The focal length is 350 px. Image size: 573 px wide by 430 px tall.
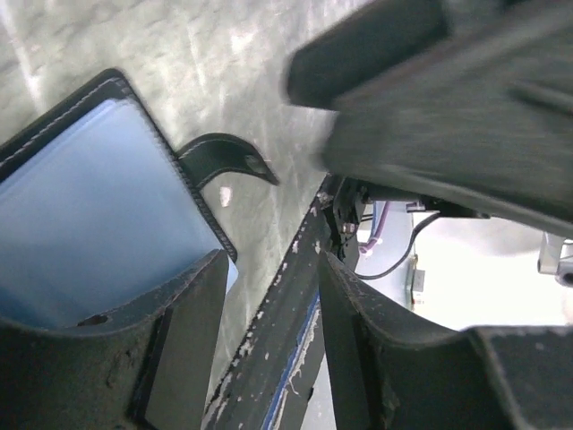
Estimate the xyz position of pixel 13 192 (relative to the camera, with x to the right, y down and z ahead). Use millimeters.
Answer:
(-69, -6, 87)

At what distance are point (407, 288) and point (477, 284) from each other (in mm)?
340

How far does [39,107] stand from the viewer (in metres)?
0.102

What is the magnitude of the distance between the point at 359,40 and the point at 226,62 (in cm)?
10.3

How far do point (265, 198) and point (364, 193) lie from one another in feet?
0.550

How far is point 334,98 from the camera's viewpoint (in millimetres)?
104

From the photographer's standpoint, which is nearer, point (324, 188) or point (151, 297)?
point (151, 297)

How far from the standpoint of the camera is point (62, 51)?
107mm

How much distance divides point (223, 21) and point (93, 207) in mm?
122

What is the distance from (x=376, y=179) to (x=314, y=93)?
1.84 inches

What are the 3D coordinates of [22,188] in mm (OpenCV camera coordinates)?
(-67, -7, 89)

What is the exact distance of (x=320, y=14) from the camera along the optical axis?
0.940 feet

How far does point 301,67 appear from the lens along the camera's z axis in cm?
9.8

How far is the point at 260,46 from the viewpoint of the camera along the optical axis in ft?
0.684

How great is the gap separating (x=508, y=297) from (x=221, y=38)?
1035 millimetres

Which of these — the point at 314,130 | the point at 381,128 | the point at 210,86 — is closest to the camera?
the point at 381,128

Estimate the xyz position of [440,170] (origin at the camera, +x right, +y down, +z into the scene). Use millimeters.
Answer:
(29, -9, 66)

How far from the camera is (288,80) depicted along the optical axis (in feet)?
0.332

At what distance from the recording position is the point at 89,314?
4.10 inches

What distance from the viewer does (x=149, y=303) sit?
0.292 feet

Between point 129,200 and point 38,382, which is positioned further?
point 129,200

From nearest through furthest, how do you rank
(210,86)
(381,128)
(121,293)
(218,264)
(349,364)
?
1. (381,128)
2. (349,364)
3. (121,293)
4. (218,264)
5. (210,86)

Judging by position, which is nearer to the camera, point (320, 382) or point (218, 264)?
point (218, 264)
